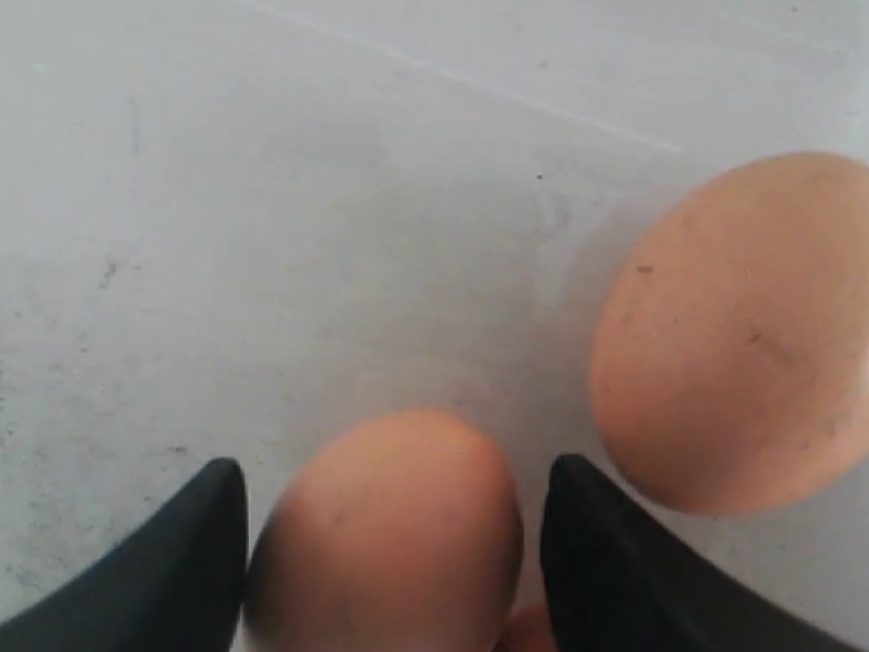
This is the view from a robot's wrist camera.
Query: how much left or right till im lined up with the brown egg at 385,566
(Unit: centimeters) Just the number. Positive means right.
Result: -0.2
